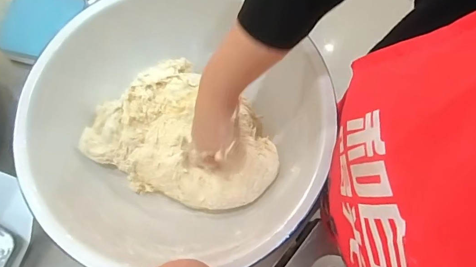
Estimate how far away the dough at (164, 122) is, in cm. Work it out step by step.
Opposite edges: (118, 97), (259, 197)
Real span ~ 25.6 cm
Apparent span = sqrt((259 - 118)**2 + (197 - 97)**2) = 173 px
Focal length ~ 350 px
Depth = focal length * real span / apparent span = 350 * 25.6 / 173 = 51.8 cm
